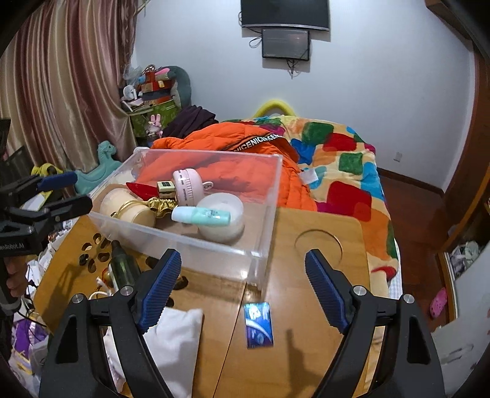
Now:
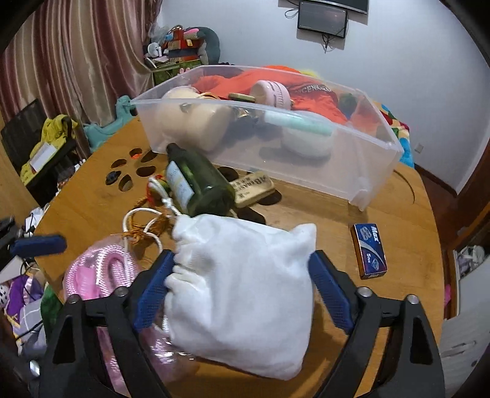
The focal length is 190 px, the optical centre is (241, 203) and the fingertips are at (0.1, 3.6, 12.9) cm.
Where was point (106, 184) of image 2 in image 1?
[79, 265]
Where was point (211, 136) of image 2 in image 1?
[137, 235]
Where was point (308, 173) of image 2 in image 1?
[211, 261]
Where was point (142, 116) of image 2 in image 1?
[91, 220]
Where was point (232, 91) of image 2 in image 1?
[160, 178]
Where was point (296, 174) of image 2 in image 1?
[201, 262]
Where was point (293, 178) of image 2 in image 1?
[199, 267]
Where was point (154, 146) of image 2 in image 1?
[106, 237]
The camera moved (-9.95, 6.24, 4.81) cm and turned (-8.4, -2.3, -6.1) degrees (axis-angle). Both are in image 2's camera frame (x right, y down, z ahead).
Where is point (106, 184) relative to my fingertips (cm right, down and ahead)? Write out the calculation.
In image 1: (79, 265)
Lens distortion: too large to triangulate
Depth ≈ 18.3 cm
Right of the camera ≈ -16.0 cm
Down from the camera ≈ -2.2 cm
From the fingertips = (right, down, depth) - fingertips = (-16.0, -2.2, 18.3) - (0.1, 3.6, 12.9) = (-16.1, -5.8, 5.4) cm
Would the fingertips close on that exact spot? no
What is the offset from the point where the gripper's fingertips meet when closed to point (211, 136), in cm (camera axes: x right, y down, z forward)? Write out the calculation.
In image 1: (137, 235)
Lens distortion: too large to triangulate
Depth ≈ 16.5 cm
Right of the camera ≈ -2.8 cm
Down from the camera ≈ -6.1 cm
From the fingertips = (right, down, depth) - fingertips = (-2.8, -6.1, 16.5) - (0.1, 3.6, 12.9) = (-2.9, -9.7, 3.6) cm
Would the fingertips close on that exact spot? no
